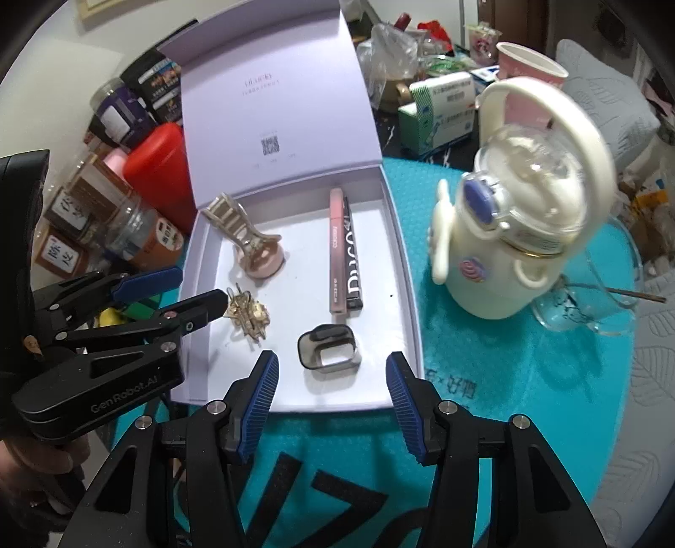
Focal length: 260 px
<question>Which of these is closer to the viewer: the spot at pixel (301,245) or the spot at pixel (544,204)?</question>
<answer>The spot at pixel (544,204).</answer>
<question>How far is the spot at pixel (301,245) located from the spot at pixel (265,310)? Roughly is fine.</question>
<answer>84 mm.</answer>
<question>Any idea how far the spot at pixel (550,360) is from the spot at pixel (245,456)? Roughly is fine.</question>
<answer>270 mm.</answer>
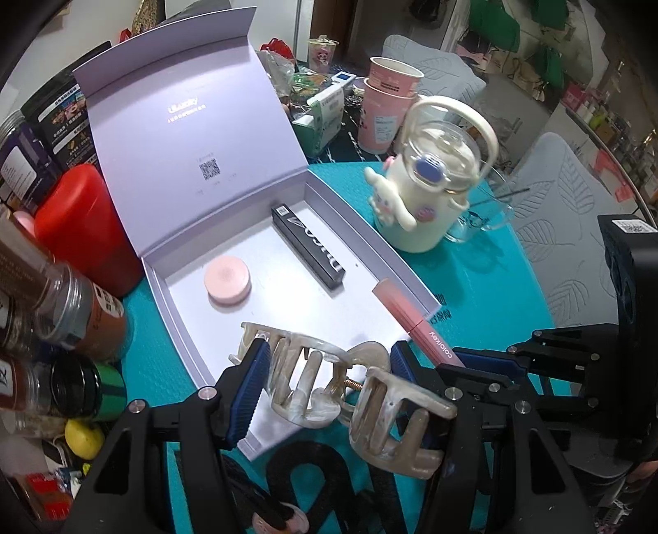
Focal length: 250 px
<question>Which of these is closer to the viewer: the spot at pixel (529,250) or the spot at pixel (457,328)?</question>
<answer>The spot at pixel (457,328).</answer>
<question>How far is the spot at pixel (457,328) located from the spot at pixel (262,90)? Roughly is fine.</question>
<answer>379 mm.</answer>
<question>Any idea how far the spot at pixel (318,268) is from the spot at pixel (529,250)? Roughly is fine.</question>
<answer>469 mm.</answer>
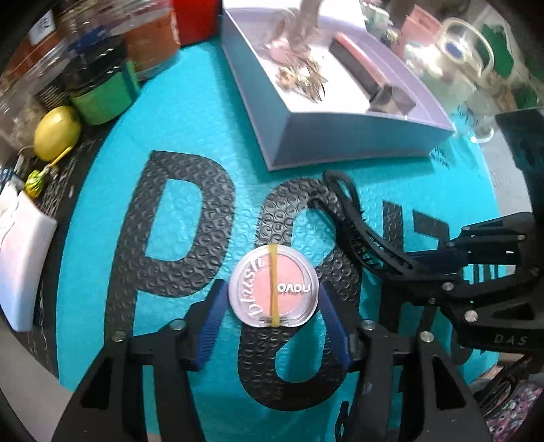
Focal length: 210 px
<question>Which of these is closer to the viewer: the spot at pixel (391,320) or the spot at pixel (236,288)?</question>
<answer>The spot at pixel (236,288).</answer>
<question>How far is the spot at pixel (236,288) located from the spot at pixel (335,203)? Roughly is fine.</question>
<answer>96 mm.</answer>
<question>Any idea how far the spot at pixel (320,345) is from the spot at pixel (158,88)? Roughly is fine.</question>
<answer>277 mm.</answer>
